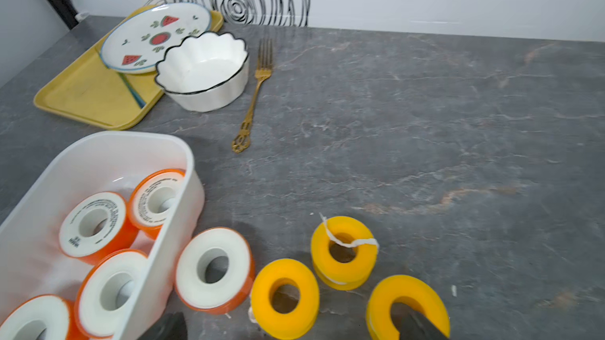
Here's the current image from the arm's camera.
### Wedging a spacer between the yellow spool seen at (x=404, y=289) and the gold fork seen at (x=240, y=145), should it be placed just left or right of the yellow spool seen at (x=404, y=289) in the image?
[1] right
[2] left
2

### In the camera image, with column numbers increasing rightward, does the gold fork seen at (x=240, y=145) have a smaller or larger column number than the gripper?
[1] larger
[2] smaller
2

